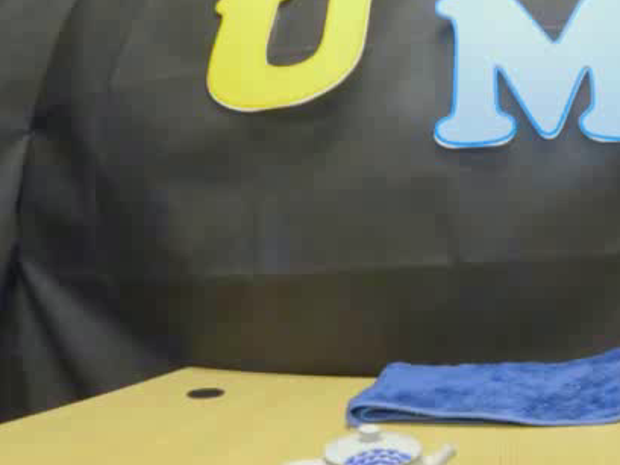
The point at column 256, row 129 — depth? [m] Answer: Estimated at 0.818 m.
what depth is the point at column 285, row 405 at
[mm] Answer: It's 625 mm away.
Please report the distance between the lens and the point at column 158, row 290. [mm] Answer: Around 885 mm.
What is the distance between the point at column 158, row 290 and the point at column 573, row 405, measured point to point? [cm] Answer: Somewhere around 73.1 cm.
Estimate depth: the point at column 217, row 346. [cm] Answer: Close to 85.9 cm.
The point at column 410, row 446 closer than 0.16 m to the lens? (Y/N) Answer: N
